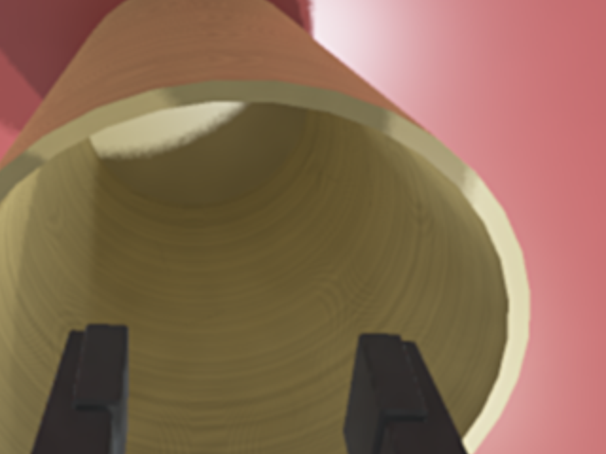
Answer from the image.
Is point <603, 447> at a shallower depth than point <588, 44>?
No
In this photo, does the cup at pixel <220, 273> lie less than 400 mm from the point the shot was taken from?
Yes
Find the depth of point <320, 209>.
Approximately 199 mm.
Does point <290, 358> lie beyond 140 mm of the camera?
Yes
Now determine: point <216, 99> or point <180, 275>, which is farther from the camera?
It's point <180, 275>.
